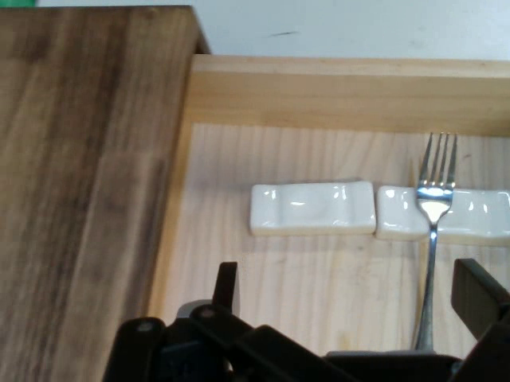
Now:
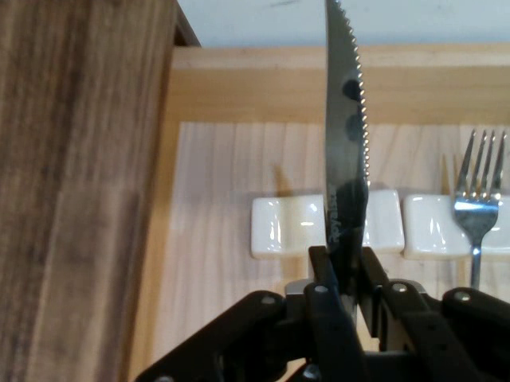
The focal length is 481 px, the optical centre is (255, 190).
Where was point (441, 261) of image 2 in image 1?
[405, 241]
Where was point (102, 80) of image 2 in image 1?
[139, 75]
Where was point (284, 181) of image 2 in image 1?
[279, 173]
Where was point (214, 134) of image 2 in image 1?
[222, 135]
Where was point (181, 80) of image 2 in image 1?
[200, 82]
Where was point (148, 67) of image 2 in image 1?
[177, 66]
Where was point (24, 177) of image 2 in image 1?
[72, 146]
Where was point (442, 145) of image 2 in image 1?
[410, 149]
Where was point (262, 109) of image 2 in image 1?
[263, 113]
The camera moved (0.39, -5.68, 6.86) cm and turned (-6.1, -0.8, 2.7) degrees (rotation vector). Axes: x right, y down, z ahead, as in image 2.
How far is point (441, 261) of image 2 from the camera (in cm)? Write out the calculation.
In image 1: (405, 241)
Lens distortion: small
Corrected for the turn = (405, 241) rotated by (6.1, 0.8, -2.7) degrees = (413, 182)
Disparity in y = 182 - 261 = -79 px
Pixels from centre = 182 - 190 = -8 px
Depth = (focal length * move down - pixels from centre * move ahead) / disparity = (481 * (-5.68) - (-8) * 6.86) / (-79) = (-2732.08 - (-54.88)) / (-79) = -2677.2 / (-79) = 33.9 cm
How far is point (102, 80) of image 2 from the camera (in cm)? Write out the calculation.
In image 1: (139, 75)
Lens distortion: small
Corrected for the turn = (139, 75) rotated by (6.1, 0.8, -2.7) degrees = (136, 25)
Disparity in y = 25 - 80 = -55 px
Pixels from centre = 25 - 190 = -165 px
Depth = (focal length * move down - pixels from centre * move ahead) / disparity = (481 * (-5.68) - (-165) * 6.86) / (-55) = (-2732.08 - (-1131.9)) / (-55) = -1600.18 / (-55) = 29.1 cm
